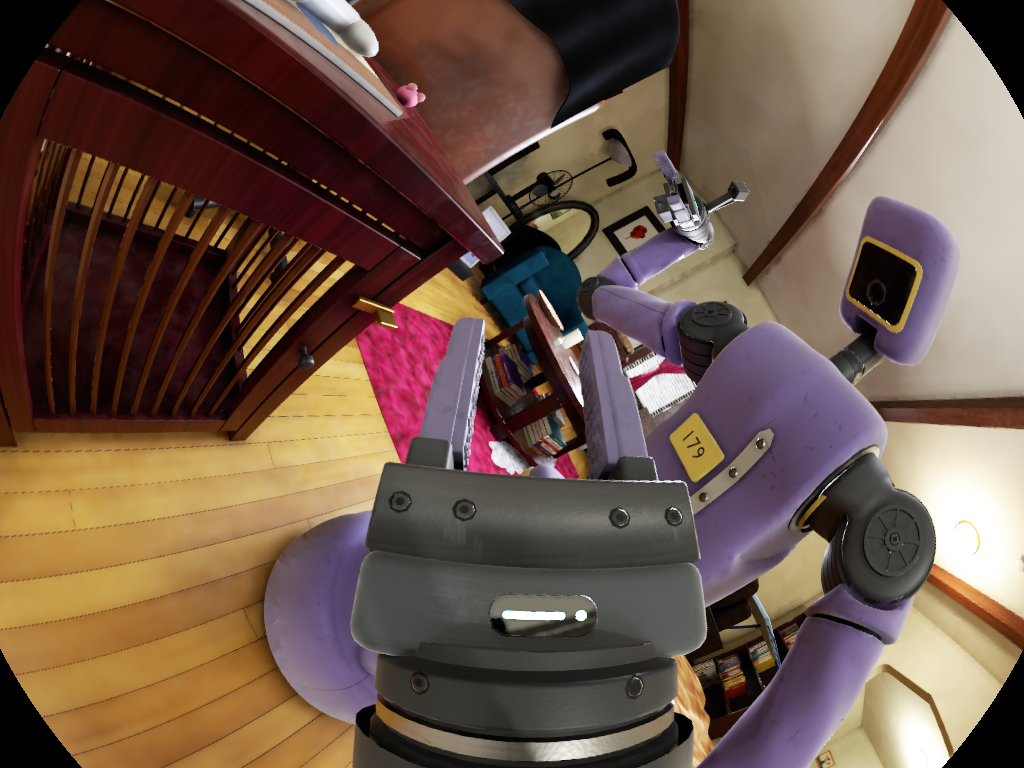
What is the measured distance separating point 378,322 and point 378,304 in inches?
0.87

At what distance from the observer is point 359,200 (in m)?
0.25

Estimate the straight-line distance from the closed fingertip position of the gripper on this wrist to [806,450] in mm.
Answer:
237

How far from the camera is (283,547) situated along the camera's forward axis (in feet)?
1.65

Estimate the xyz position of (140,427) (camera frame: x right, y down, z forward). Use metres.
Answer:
(-0.533, 0.062, 0.290)

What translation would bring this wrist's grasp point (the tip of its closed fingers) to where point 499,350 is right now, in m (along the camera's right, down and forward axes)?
(-0.084, -0.187, 1.971)

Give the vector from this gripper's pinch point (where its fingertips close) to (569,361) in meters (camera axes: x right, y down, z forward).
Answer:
(0.301, -0.104, 1.717)

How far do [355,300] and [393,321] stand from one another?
62mm

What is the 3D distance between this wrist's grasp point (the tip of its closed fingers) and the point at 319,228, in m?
0.23

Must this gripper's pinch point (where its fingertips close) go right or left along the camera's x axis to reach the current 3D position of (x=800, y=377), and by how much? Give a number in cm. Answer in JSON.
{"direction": "right", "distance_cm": 23.7}

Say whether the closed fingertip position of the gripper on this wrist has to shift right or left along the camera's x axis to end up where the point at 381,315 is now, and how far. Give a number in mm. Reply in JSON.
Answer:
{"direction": "left", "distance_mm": 162}

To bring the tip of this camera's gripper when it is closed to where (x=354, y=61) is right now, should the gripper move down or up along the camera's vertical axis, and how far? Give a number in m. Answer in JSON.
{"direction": "up", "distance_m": 0.241}

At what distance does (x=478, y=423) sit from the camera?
5.149 ft

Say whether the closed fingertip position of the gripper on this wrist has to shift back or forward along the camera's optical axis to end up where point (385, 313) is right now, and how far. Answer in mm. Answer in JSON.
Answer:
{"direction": "forward", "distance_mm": 266}

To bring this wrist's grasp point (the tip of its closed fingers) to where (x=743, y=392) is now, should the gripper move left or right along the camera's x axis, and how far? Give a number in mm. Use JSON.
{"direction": "right", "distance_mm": 204}

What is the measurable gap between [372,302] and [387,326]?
3.5cm

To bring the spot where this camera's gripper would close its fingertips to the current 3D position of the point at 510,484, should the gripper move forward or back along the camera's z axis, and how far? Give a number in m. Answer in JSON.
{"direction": "back", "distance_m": 0.060}

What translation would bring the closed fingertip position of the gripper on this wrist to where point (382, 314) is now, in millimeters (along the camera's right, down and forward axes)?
(-162, -66, 259)

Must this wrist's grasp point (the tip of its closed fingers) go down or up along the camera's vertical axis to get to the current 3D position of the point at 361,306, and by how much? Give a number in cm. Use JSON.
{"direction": "up", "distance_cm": 7.2}

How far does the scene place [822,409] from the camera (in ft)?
0.65
